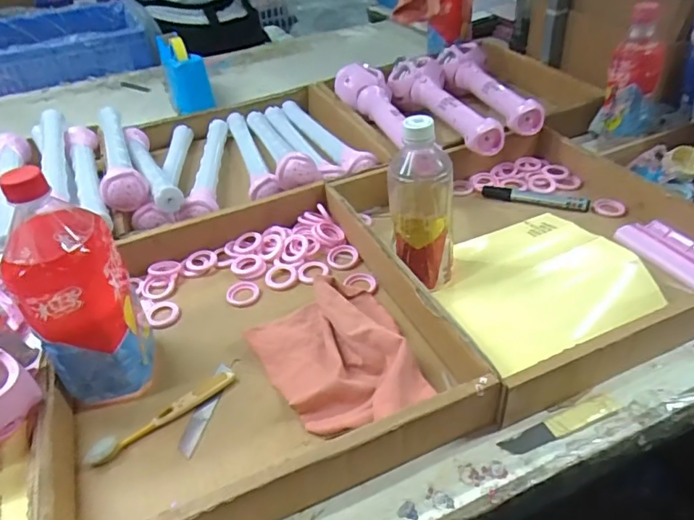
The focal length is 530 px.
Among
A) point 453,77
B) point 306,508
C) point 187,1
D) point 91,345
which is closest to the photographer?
point 306,508

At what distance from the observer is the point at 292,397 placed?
1.519ft

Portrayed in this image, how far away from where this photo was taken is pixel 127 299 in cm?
47.3

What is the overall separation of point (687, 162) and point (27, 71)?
4.042ft

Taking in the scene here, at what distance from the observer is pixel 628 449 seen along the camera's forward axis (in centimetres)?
44.1

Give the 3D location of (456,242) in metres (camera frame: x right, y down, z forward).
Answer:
(0.135, -0.021, 0.652)

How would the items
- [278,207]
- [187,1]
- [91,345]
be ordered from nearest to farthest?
[91,345], [278,207], [187,1]

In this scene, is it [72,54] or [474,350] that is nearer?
[474,350]

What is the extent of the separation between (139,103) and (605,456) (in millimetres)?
1044

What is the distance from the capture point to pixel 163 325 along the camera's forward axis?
56.8 centimetres

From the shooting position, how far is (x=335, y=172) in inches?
27.84

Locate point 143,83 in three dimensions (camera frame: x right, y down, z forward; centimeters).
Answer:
(-42.8, -37.1, 111.7)

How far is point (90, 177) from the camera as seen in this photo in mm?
692

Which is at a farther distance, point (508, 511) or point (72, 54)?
point (72, 54)

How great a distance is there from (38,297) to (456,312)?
15.29 inches

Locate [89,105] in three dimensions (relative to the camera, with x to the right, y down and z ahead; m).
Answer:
(-0.522, -0.313, 1.073)

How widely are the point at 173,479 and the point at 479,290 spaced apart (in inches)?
13.69

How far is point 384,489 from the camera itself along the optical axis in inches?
16.33

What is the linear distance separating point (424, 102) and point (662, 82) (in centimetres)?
34.8

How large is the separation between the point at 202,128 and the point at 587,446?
0.751 metres

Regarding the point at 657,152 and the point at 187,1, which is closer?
the point at 657,152

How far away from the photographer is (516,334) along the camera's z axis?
553 millimetres

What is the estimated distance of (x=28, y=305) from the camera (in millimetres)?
409
